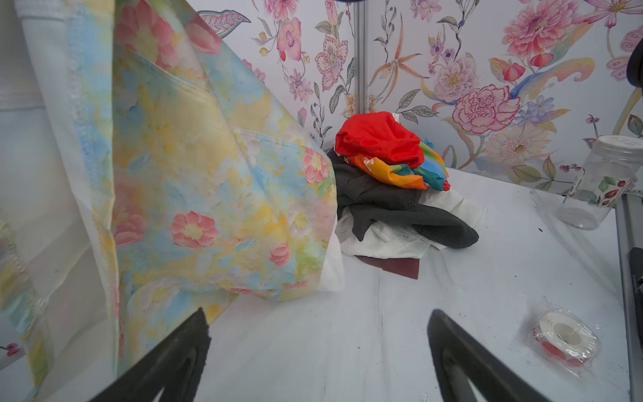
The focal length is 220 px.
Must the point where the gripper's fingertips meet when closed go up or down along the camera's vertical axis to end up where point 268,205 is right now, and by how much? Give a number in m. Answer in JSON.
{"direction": "up", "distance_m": 0.040}

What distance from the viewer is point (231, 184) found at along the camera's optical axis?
0.234 metres

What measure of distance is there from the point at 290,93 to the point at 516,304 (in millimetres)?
690

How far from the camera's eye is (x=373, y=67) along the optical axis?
0.835 m

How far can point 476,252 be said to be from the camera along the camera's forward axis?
45.7cm

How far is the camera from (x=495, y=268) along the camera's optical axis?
42.4 centimetres

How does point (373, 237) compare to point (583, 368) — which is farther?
point (373, 237)

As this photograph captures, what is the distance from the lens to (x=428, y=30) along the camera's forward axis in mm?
671

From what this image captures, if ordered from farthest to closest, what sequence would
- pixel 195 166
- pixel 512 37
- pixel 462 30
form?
pixel 462 30 → pixel 512 37 → pixel 195 166

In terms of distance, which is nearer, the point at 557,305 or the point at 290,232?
the point at 290,232

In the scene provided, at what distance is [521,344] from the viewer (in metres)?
0.324

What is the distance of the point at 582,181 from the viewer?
45.2cm

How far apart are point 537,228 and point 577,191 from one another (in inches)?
3.88

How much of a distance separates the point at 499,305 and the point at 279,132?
43.3 cm

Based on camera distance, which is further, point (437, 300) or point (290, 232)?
point (437, 300)

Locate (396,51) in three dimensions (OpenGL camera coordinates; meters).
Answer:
(0.261, 0.455, -0.758)

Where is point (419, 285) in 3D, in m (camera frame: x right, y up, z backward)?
(0.187, -0.155, -0.415)

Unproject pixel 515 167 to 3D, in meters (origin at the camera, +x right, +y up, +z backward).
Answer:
(0.588, 0.078, -0.669)

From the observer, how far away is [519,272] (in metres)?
0.412

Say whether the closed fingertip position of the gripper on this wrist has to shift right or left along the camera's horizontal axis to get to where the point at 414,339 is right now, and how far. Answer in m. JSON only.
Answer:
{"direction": "right", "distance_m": 0.148}

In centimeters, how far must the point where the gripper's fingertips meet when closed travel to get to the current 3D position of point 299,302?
34.9

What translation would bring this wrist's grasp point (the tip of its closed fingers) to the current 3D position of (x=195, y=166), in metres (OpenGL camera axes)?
(-0.118, 0.076, -0.122)

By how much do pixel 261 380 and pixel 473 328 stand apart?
0.328 m

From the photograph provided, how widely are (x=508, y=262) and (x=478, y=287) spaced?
94 millimetres

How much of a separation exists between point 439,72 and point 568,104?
0.316 m

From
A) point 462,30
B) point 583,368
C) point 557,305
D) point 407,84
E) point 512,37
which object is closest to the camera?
point 583,368

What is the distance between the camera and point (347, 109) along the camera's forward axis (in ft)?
2.944
